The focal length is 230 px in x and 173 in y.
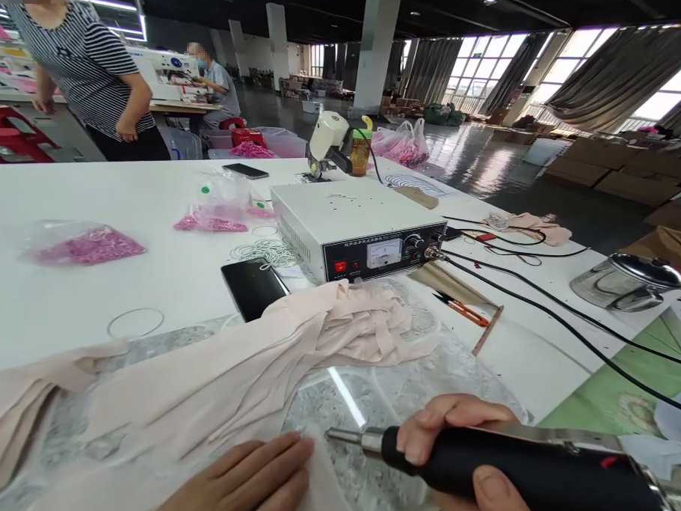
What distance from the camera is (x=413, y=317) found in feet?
1.176

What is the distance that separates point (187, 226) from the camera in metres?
0.527

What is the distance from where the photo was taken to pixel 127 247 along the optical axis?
459 mm

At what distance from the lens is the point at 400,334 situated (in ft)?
1.084

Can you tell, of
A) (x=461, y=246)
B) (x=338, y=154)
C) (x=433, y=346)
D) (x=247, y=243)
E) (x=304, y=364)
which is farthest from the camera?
(x=338, y=154)

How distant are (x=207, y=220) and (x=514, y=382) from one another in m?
0.640

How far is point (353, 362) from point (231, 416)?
0.139 m

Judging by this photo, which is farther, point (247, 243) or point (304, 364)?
point (247, 243)

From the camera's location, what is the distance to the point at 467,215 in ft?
2.356

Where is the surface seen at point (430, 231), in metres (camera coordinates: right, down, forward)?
(0.168, -0.060, 0.432)

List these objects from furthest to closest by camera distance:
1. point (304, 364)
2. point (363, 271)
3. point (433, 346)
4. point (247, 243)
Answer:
point (247, 243) → point (363, 271) → point (433, 346) → point (304, 364)

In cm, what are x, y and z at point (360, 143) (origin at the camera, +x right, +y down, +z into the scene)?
(7.2, -52.6, 84.6)

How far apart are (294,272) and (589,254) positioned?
78.0cm

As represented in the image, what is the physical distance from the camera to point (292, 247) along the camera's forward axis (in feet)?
1.625

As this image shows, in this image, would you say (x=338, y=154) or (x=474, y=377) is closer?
(x=474, y=377)

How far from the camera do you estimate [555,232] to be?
2.134 ft

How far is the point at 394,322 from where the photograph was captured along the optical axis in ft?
1.119

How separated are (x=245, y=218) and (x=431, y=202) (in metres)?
0.582

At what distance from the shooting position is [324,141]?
68.3 cm

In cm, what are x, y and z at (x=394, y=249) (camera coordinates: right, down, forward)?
(9.3, -1.3, 39.7)

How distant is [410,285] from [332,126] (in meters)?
0.592

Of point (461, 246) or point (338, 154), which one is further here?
point (338, 154)

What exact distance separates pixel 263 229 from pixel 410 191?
553mm
